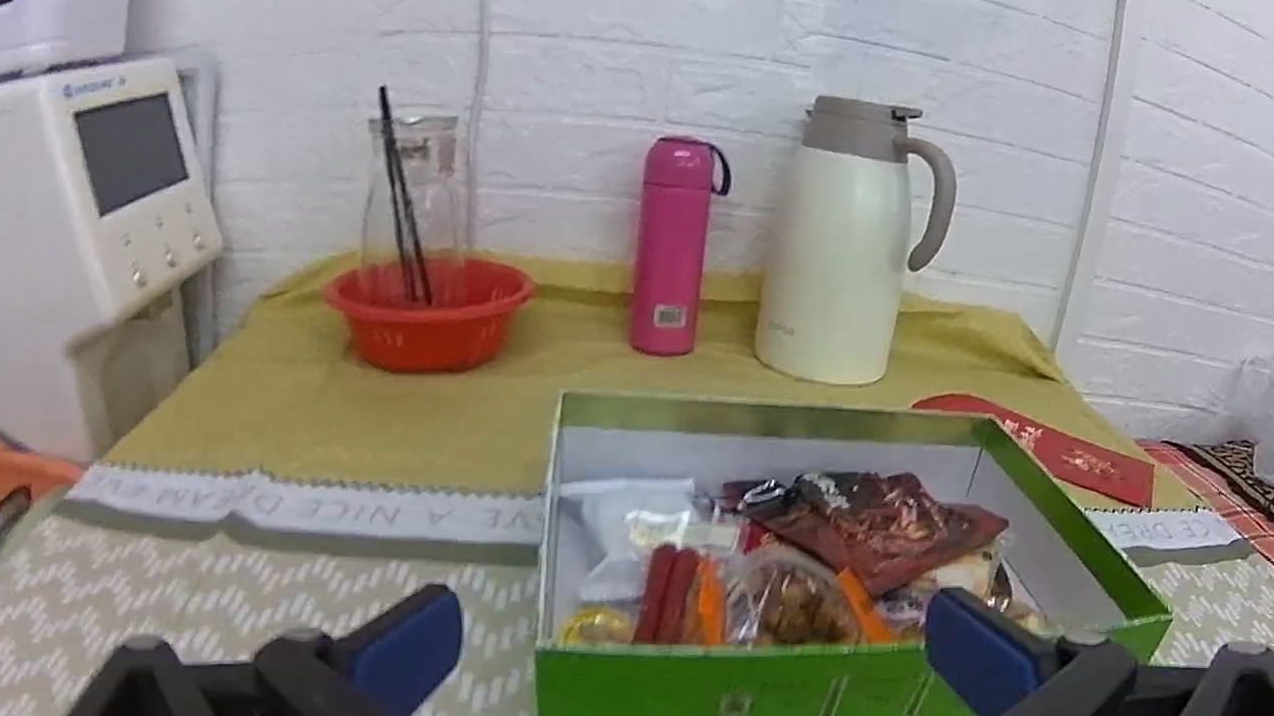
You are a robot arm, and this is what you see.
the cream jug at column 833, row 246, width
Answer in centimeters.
14.6
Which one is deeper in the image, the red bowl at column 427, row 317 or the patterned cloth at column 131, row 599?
red bowl
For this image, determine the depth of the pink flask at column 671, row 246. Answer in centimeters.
65.7
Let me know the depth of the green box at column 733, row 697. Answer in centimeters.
25.8
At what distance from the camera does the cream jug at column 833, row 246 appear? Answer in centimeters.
63.6
